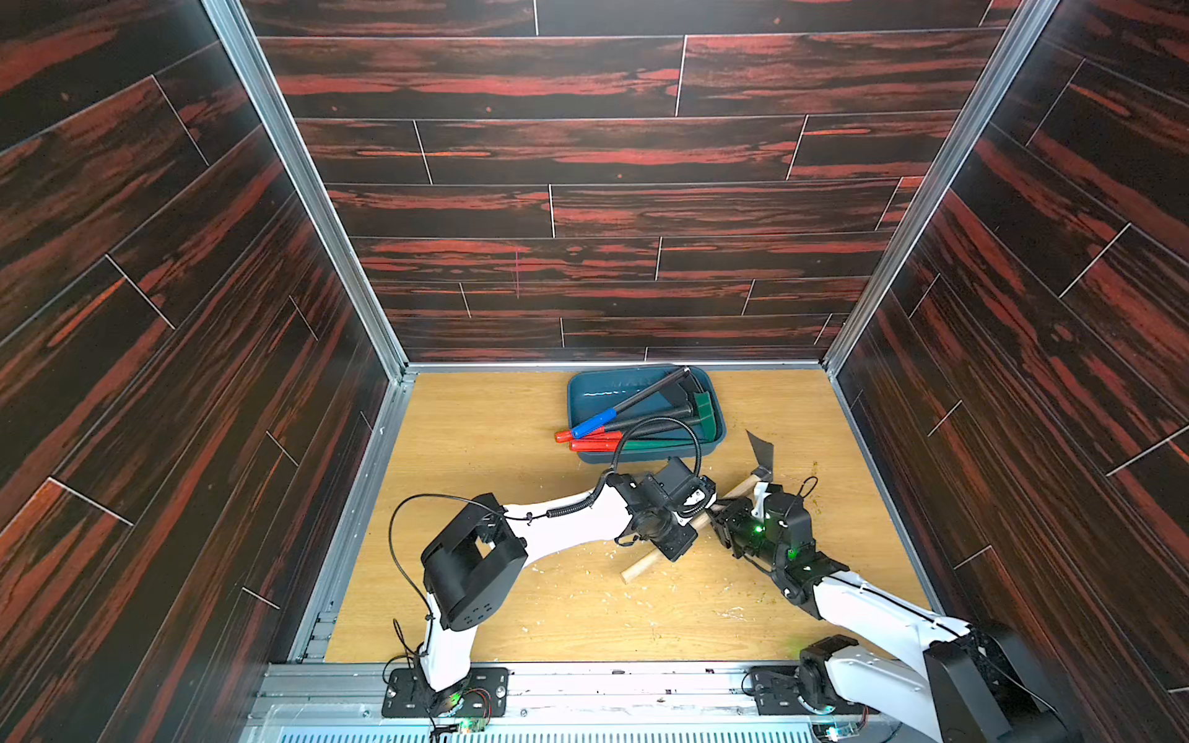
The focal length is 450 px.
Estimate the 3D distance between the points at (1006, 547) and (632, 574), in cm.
60.5
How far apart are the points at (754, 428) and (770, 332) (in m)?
0.267
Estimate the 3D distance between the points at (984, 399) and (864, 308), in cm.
38.6
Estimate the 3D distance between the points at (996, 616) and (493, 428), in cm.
102.8
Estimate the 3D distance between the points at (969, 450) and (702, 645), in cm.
58.4
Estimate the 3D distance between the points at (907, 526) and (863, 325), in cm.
48.6
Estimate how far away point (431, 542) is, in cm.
51.5
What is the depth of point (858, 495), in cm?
98.8
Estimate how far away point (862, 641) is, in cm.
55.9
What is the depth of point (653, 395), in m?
1.059
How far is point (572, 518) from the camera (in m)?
0.548
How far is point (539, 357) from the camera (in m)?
1.262
